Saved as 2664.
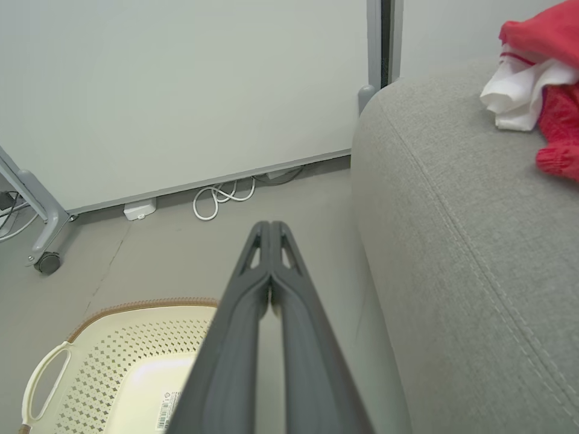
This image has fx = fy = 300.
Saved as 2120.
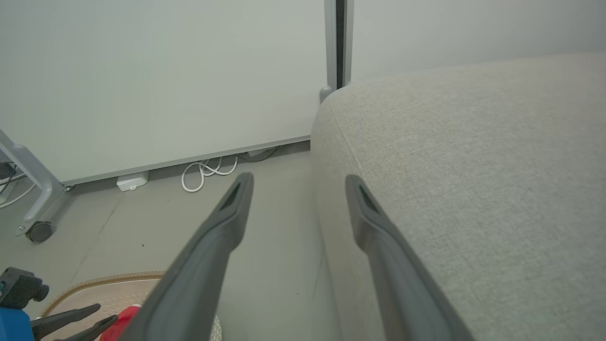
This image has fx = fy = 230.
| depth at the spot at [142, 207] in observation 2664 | 0.883 meters |
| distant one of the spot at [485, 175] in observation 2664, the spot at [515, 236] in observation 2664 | The spot at [485, 175] in observation 2664 |
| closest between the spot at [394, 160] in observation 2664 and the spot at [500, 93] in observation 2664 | The spot at [500, 93] in observation 2664 |
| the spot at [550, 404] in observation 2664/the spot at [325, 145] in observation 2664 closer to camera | The spot at [550, 404] in observation 2664 |
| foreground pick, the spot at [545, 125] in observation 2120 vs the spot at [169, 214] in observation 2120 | The spot at [545, 125] in observation 2120 |
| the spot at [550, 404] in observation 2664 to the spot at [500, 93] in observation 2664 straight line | 0.233 meters |
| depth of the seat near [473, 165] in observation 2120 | 0.208 meters |
